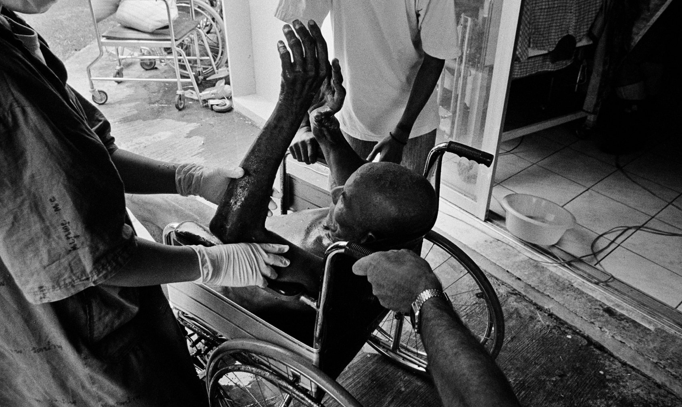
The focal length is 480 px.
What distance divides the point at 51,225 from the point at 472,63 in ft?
8.54

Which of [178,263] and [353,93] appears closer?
[178,263]

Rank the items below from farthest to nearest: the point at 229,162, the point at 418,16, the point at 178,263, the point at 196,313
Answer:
the point at 229,162, the point at 418,16, the point at 196,313, the point at 178,263

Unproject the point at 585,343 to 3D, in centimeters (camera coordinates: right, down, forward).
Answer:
(120, 69, 237)

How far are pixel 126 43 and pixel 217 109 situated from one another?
1085 mm

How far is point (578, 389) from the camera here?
84.5 inches

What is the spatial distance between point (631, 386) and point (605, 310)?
17.5 inches

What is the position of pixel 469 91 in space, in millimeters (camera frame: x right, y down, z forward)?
(808, -709, 3023)

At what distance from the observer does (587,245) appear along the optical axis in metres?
3.01

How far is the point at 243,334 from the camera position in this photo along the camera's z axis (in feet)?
4.79

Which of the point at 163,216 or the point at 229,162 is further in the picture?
the point at 229,162

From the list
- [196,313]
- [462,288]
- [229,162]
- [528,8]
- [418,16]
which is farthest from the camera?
[229,162]

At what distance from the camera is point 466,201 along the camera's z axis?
328 cm

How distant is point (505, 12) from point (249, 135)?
266 centimetres

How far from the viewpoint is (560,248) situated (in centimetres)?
297

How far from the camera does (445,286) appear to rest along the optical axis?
270 centimetres

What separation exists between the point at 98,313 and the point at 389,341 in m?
1.43

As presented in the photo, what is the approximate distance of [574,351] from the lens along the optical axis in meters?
2.34

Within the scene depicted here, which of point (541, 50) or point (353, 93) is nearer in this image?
point (353, 93)

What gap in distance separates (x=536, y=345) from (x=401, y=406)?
0.78 meters

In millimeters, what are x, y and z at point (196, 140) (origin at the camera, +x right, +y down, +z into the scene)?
(-1349, -588, 4444)

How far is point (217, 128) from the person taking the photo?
4694mm

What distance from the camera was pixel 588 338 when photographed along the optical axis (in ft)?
7.87
